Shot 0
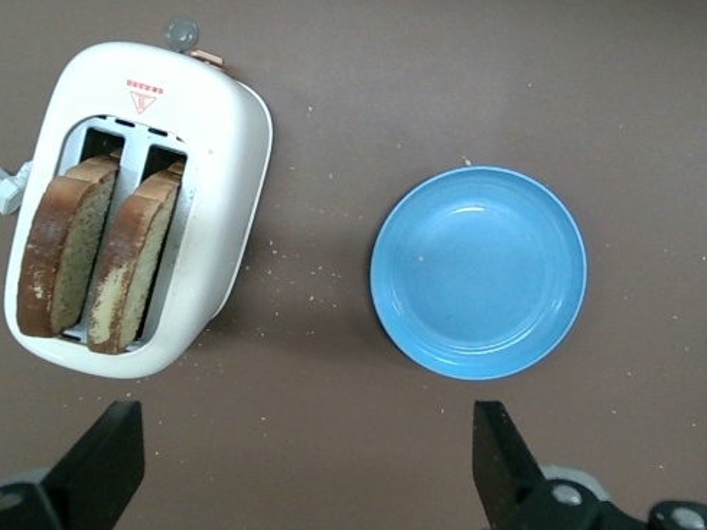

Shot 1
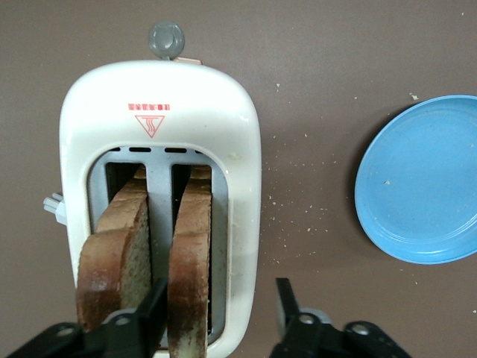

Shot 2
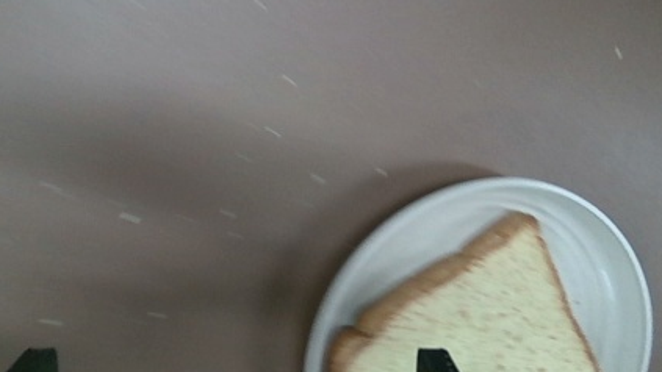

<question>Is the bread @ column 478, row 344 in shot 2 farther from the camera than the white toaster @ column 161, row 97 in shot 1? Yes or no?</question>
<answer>Yes</answer>
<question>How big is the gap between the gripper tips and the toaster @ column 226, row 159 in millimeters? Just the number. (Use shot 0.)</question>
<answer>227</answer>
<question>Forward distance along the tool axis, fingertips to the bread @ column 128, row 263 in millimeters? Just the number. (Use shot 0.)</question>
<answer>138</answer>
